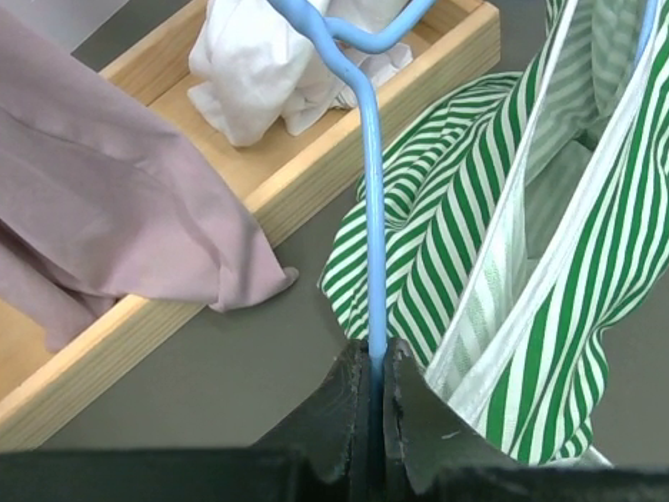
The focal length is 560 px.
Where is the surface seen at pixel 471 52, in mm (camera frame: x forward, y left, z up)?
(439, -108, 156)

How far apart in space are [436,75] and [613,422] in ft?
0.92

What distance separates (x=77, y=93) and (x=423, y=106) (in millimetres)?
252

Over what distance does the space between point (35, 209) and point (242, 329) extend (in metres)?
0.16

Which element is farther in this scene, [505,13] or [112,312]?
[505,13]

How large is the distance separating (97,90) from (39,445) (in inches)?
11.10

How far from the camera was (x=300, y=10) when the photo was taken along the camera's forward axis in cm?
10.9

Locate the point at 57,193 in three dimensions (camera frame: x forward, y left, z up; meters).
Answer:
(0.337, 0.160, 0.033)

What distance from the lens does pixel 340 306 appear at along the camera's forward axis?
1.267ft

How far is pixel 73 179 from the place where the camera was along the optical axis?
1.110 feet

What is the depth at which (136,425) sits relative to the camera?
41.8 centimetres

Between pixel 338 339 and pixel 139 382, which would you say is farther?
pixel 139 382

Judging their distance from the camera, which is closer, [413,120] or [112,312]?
[112,312]

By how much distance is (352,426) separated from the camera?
8.7 centimetres

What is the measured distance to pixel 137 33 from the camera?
2.051ft

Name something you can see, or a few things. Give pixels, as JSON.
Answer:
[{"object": "light-blue hanger", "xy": [370, 216]}]

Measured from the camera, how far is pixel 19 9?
1.935 ft

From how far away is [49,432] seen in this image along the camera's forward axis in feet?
1.41
